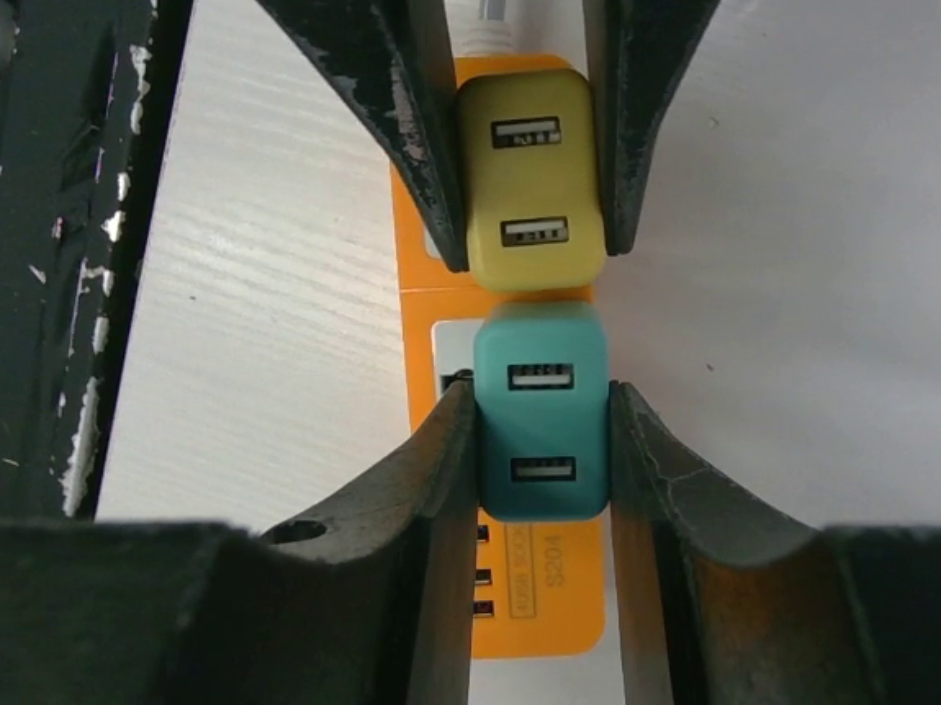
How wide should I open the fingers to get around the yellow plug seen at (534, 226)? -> The yellow plug seen at (534, 226): about 0.023 meters.
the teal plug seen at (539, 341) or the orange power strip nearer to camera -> Looks like the teal plug.
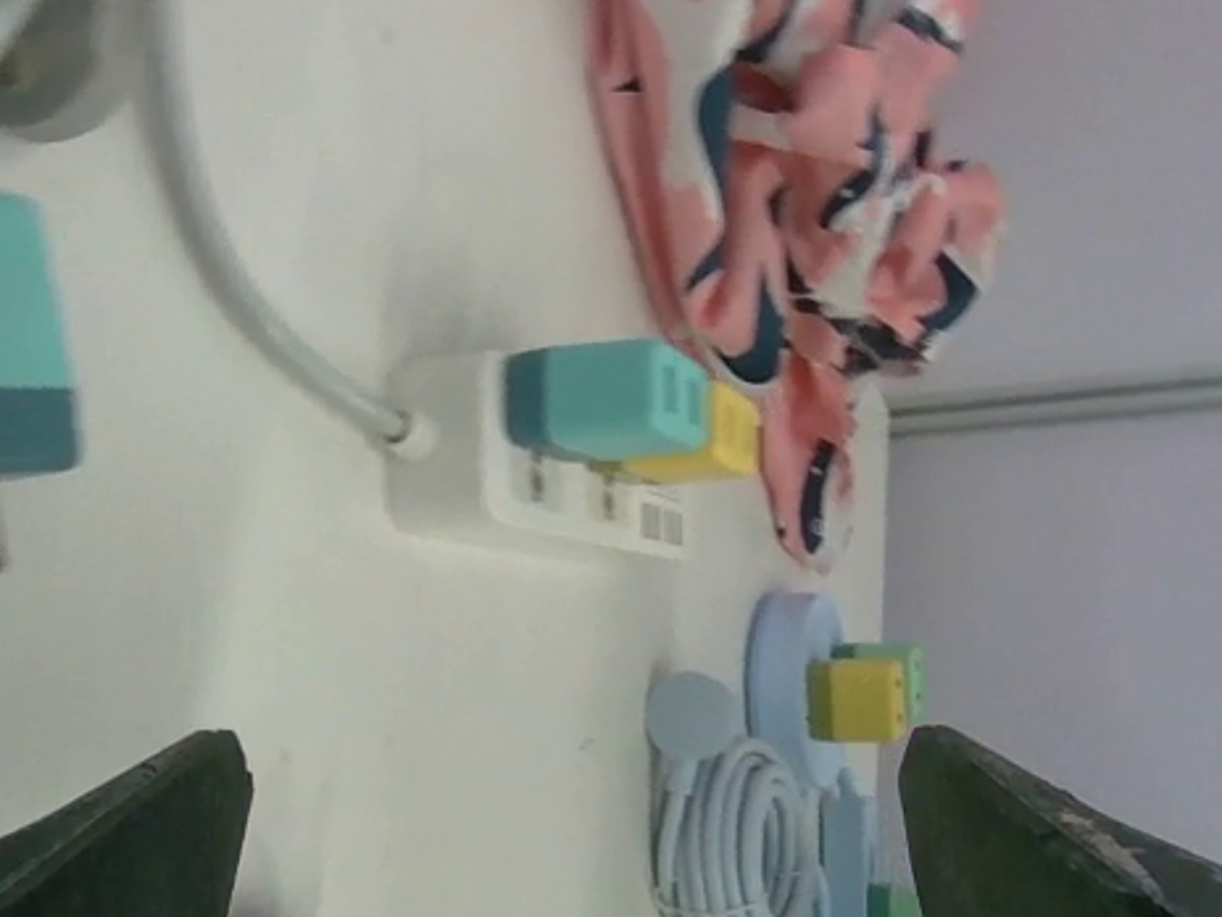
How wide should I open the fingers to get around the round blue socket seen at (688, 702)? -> The round blue socket seen at (688, 702): about 0.037 meters.
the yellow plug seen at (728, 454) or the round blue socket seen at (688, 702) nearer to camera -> Looks like the yellow plug.
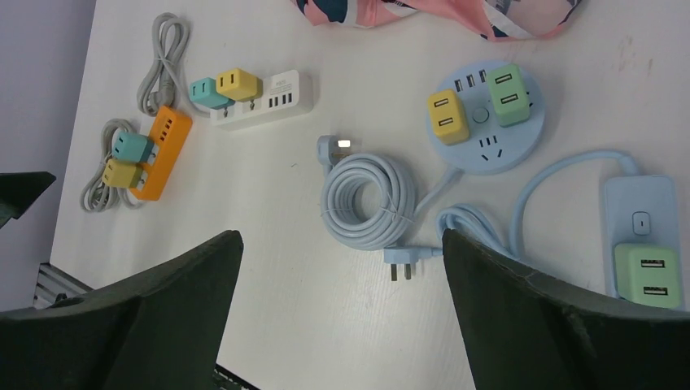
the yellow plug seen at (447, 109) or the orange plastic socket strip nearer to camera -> Looks like the yellow plug.
